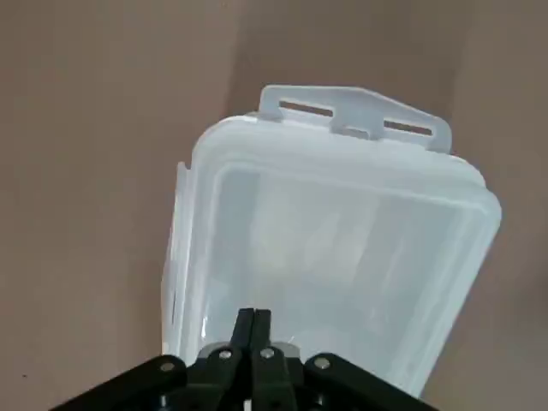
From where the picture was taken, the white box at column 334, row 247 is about 27.4 cm away.
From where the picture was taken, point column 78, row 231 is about 29.5 cm away.
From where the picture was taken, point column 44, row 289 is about 31.6 cm away.
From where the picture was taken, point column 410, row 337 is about 26.5 cm away.
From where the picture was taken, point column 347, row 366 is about 10.1 cm away.
